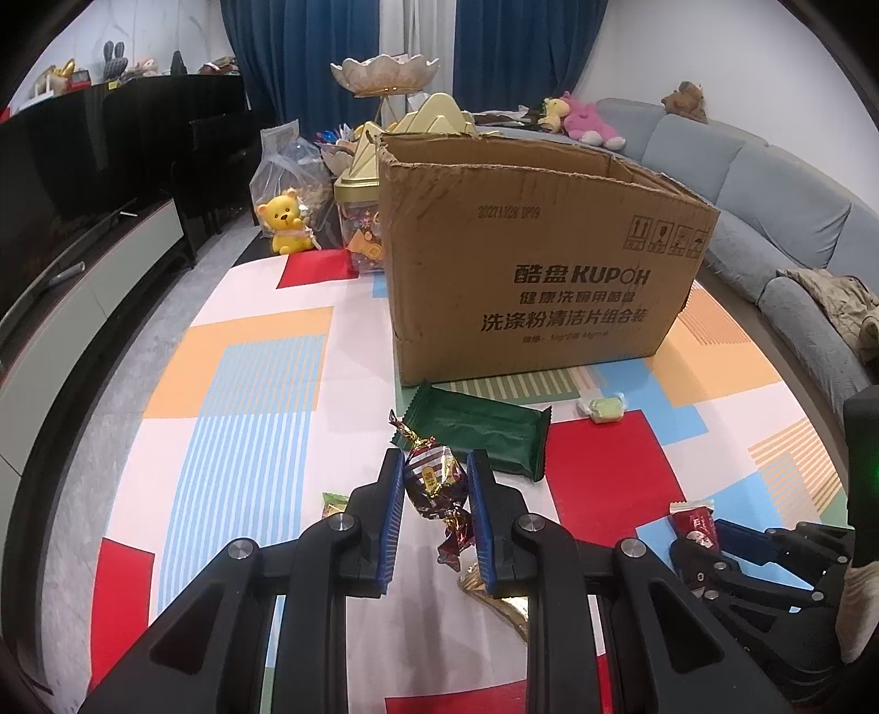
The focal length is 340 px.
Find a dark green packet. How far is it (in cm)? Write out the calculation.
Pixel: (465, 422)
Edge pixels: (405, 416), (544, 444)
Apparent size = sqrt((544 - 405)^2 + (444 - 416)^2) = 142 px
True size: about 8.9 cm
Distance from the camera = focal length * true size / apparent size = 340 * 8.9 / 142 = 21.3 cm
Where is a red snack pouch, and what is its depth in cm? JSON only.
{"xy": [691, 519], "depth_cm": 14.5}
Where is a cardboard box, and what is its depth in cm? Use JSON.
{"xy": [526, 256], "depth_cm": 17.2}
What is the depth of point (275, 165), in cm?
37.9
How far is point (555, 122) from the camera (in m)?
1.847
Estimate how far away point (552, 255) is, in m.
0.173
